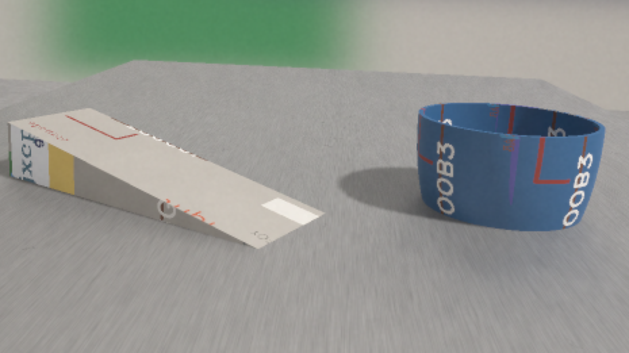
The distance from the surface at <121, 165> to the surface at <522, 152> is 17.9 cm.
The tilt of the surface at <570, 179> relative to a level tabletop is 85 degrees.
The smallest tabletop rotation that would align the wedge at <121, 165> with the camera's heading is 61 degrees.
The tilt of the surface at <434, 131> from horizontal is 89 degrees.
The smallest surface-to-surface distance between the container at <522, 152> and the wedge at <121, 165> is 5.2 cm.
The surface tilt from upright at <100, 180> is 0 degrees.
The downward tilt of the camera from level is 16 degrees.
